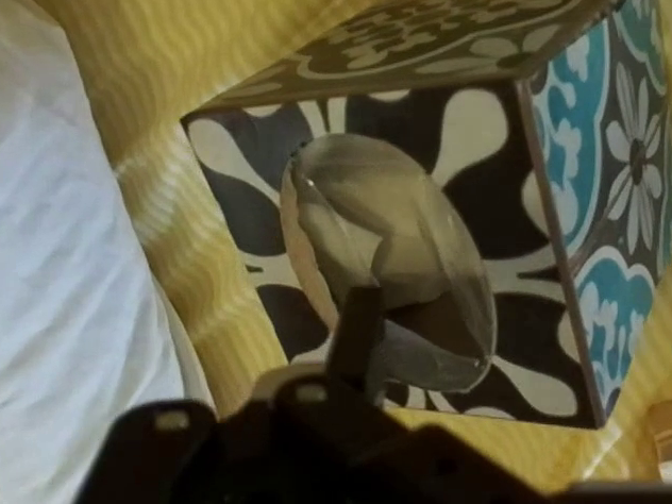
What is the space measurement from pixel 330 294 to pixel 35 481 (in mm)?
170

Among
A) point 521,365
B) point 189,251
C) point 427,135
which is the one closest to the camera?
point 427,135

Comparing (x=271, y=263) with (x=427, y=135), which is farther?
(x=271, y=263)

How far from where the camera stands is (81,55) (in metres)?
0.375

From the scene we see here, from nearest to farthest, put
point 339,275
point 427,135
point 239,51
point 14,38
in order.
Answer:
1. point 427,135
2. point 339,275
3. point 14,38
4. point 239,51

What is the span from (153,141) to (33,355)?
11.4 centimetres

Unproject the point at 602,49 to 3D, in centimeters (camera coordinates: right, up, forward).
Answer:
(7.5, 5.7, 20.9)

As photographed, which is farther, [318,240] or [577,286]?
[318,240]

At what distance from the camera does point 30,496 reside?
0.340 metres

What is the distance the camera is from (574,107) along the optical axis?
19.2cm

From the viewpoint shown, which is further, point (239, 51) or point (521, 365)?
point (239, 51)

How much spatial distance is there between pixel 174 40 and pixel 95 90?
0.051m

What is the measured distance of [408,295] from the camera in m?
0.225

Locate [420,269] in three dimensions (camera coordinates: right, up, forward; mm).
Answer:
(24, -5, 217)

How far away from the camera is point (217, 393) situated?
0.469 metres

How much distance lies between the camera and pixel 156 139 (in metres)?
0.381

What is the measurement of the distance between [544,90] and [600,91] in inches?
1.50

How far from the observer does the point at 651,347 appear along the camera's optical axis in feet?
1.104

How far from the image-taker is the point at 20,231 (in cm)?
30.3

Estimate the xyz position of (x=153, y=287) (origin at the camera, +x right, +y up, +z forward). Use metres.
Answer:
(-0.085, -0.016, 0.388)

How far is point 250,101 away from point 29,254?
12.9cm

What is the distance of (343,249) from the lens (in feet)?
0.756

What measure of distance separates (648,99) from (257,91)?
12.8cm
